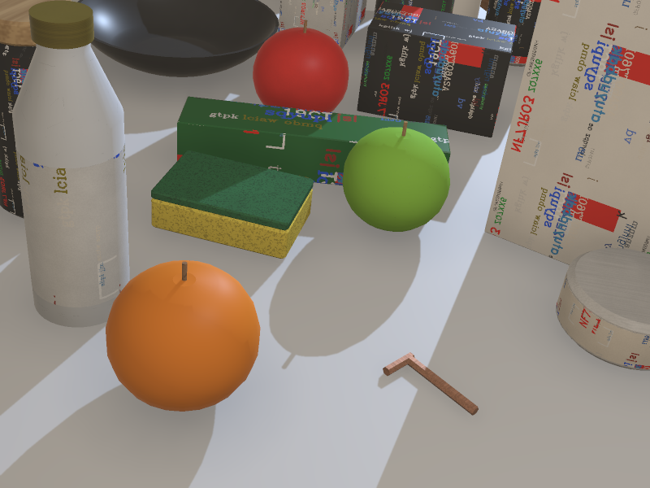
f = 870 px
what depth is the sponge at (232, 203) at
(in mm) Just the number. 571
Find the distance between the spot at (363, 124) and the camera. (in mm) Just the number. 663
How far does the bottle at (71, 171) lie from the point of view of this shot? (in mm) Just the number. 443
What's the depth of the box at (435, 67) in this frame? (in mm) Just the number. 728
Please compare the spot at (341, 35) and the spot at (629, 377) and say which is nearer to the camera. spot at (629, 377)
Which is further into the scene, the spot at (618, 247) or the spot at (520, 71)? spot at (520, 71)
For this image, determine the depth of the hex key at (432, 379). (in mm) Just the number. 491
